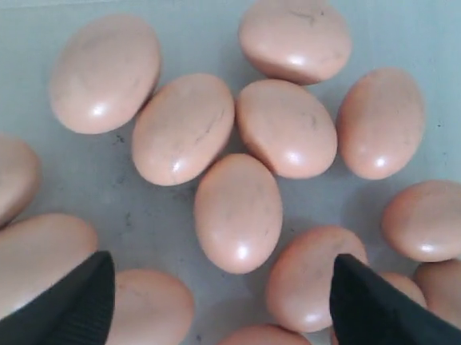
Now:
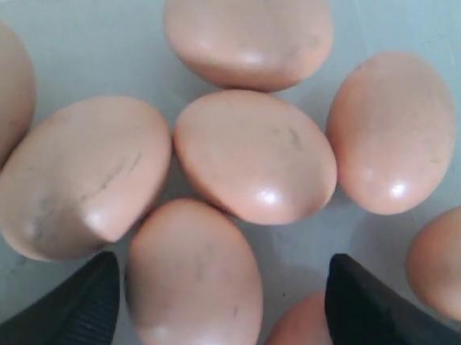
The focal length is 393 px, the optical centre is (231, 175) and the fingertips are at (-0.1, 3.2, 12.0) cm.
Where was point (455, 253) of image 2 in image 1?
[414, 209]
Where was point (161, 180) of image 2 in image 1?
[227, 138]
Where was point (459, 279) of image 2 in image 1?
[415, 226]
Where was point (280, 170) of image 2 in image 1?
[303, 141]
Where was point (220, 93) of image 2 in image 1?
[271, 81]
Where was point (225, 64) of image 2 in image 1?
[277, 62]
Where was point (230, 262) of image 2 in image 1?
[267, 196]
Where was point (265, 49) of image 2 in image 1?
[306, 56]
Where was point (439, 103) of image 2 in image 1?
[415, 105]
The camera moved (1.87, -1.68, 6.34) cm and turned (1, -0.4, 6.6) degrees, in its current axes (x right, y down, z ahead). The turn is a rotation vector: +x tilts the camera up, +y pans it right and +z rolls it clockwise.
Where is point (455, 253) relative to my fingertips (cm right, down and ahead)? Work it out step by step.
Match in image 1: (414, 209)
Lens distortion: small
Corrected for the turn = (414, 209) rotated by (-1, 0.4, -6.6) degrees = (421, 194)
Parallax in y = 194 − 253 = -59 px
Pixels from centre = 194 − 175 = 19 px
Depth = (focal length × move down − pixels from centre × move ahead) ÷ parallax = (393 × (-1.68) − 19 × 6.34) ÷ (-59) = (-660.24 − 120.46) ÷ (-59) = -780.7 ÷ (-59) = 13.2 cm
Right of the camera = (x − centre x) × depth ÷ focal length = (455 − 231) × 13.2 ÷ 393 = 7.5 cm
Down from the camera = (y − centre y) × depth ÷ focal length = (253 − 175) × 13.2 ÷ 393 = 2.6 cm
From the fingertips = (right, down, depth) − fingertips = (7.5, 2.6, 13.2) − (-0.1, 3.2, 12.0) = (7.6, -0.6, 1.2) cm
Would closing now pinch that exact spot? no
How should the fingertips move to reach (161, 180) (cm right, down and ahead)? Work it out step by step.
Match in image 1: (227, 138)
Lens distortion: small
Corrected for the turn = (227, 138) rotated by (-1, 0.4, -6.6) degrees = (226, 145)
Parallax in x = 226 − 161 = 65 px
Pixels from centre = 226 − 231 = -5 px
Depth = (focal length × move right − pixels from centre × move ahead) ÷ parallax = (393 × 1.87 − (-5) × 6.34) ÷ 65 = (734.91 − (-31.7)) ÷ 65 = 766.61 ÷ 65 = 11.8 cm
Right of the camera = (x − centre x) × depth ÷ focal length = (161 − 231) × 11.8 ÷ 393 = -2.1 cm
Down from the camera = (y − centre y) × depth ÷ focal length = (180 − 175) × 11.8 ÷ 393 = 0.2 cm
From the fingertips = (right, down, depth) − fingertips = (-2.1, 0.2, 11.8) − (-0.1, 3.2, 12.0) = (-2.0, -3.0, -0.2) cm
Would closing now pinch that exact spot? no
